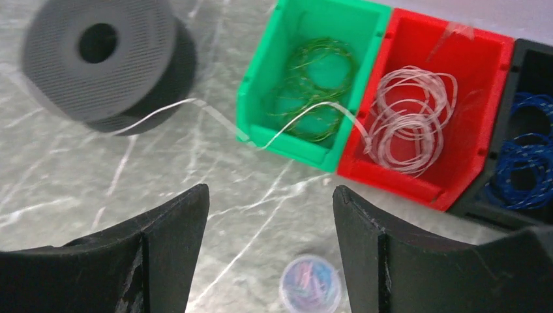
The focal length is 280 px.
- How far ahead, along the approach direction, is the spool seen at column 98, row 37 from the gripper fingers? I need it in inches. A rough figure will do. Say it as you would aloud.
- Ten inches
- Sideways adjustment for the spool seen at column 98, row 37? I need it in inches. A rough figure will do. Say it as you would aloud.
- Nine inches left
